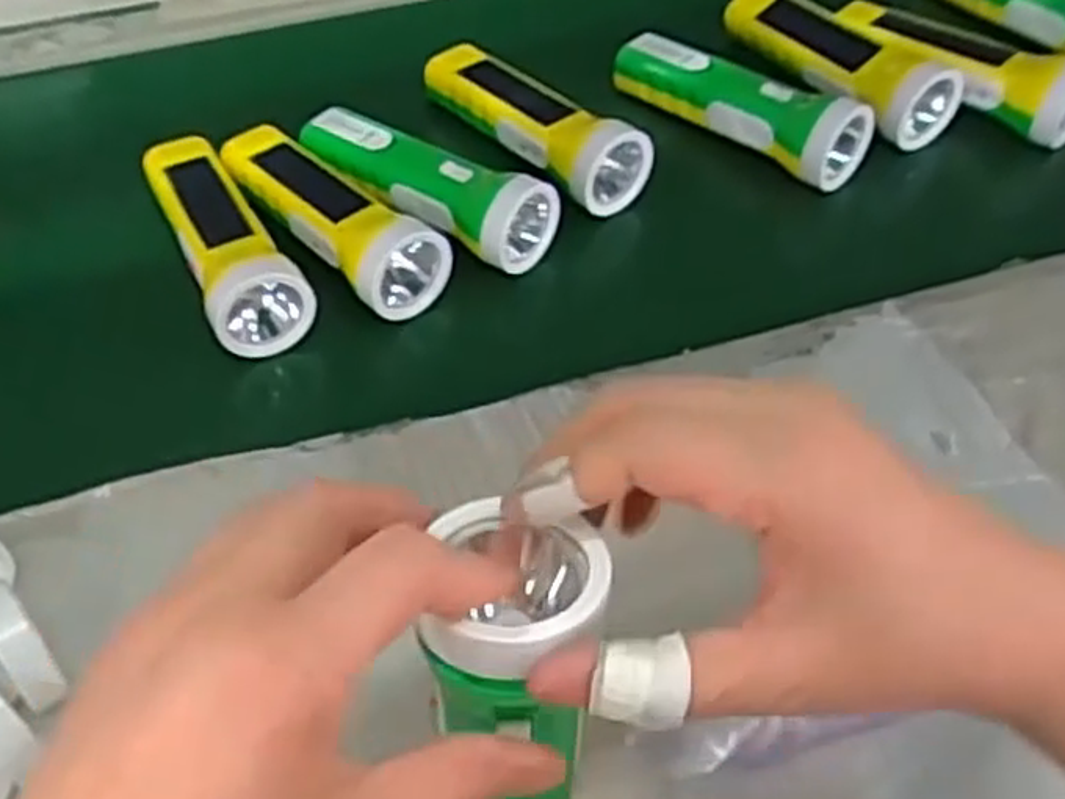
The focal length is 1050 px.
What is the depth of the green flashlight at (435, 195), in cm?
61.4
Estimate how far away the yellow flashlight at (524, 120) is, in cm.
65.6
